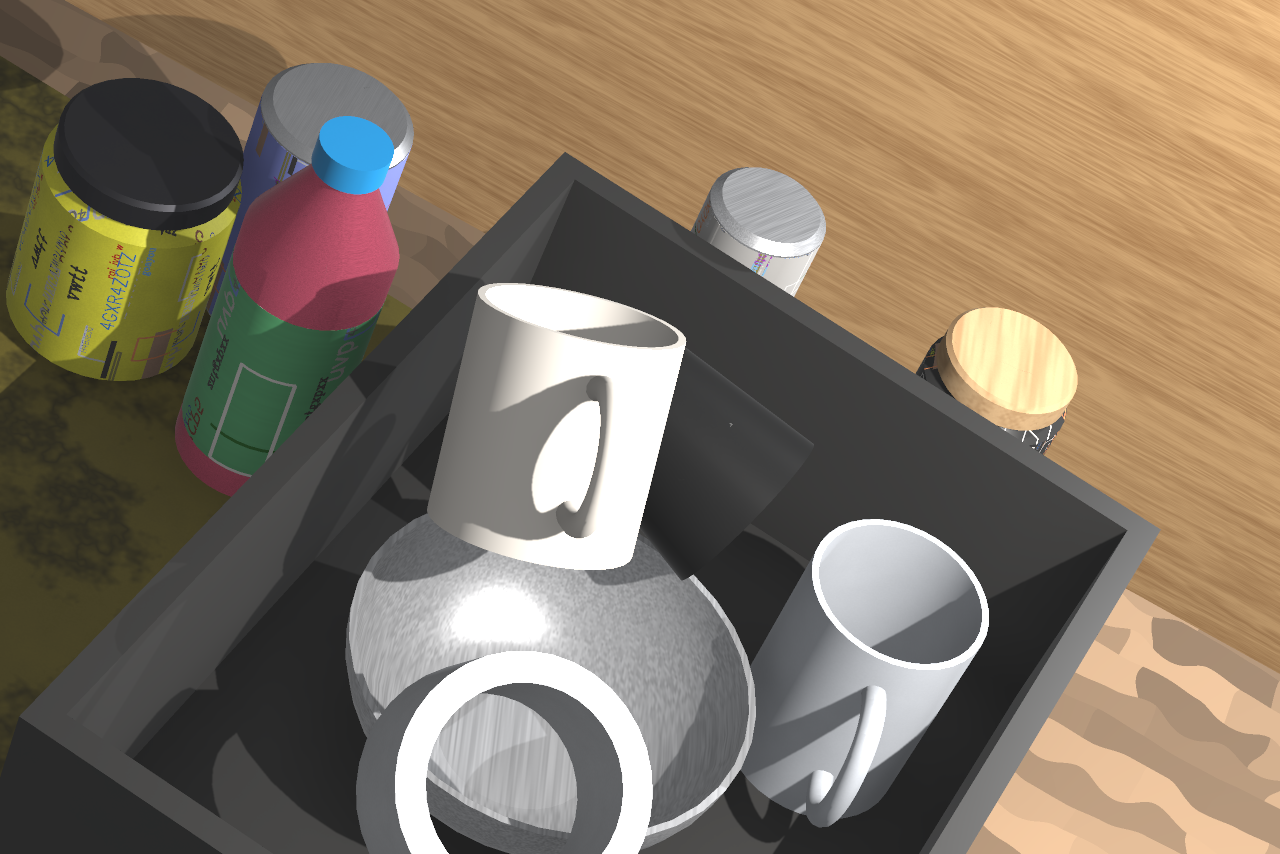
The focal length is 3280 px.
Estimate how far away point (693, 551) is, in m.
1.310
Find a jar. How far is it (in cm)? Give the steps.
Pixel: (125, 229)
Edge pixels: (76, 372), (171, 85)
Size in pixels = √((171 - 76)² + (372 - 85)²) = 302 px
Physical size ≈ 12.8 cm
Distance = focal length × physical size / size in pixels = 3280 × 12.8 / 302 = 139.0 cm
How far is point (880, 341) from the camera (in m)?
1.927
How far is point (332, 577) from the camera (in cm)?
136.7
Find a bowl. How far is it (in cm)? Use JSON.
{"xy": [580, 620], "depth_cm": 137.1}
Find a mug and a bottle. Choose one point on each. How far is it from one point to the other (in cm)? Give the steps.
Mug: at (850, 691), depth ≈ 130.8 cm
Bottle: at (292, 306), depth ≈ 129.8 cm
Difference across the image ≈ 26.9 cm
Depth difference = 130.8 - 129.8 = 1.0 cm
Total distance = √(difference across the image² + depth difference²) = √(26.9² + 1.0²) = 26.9 cm
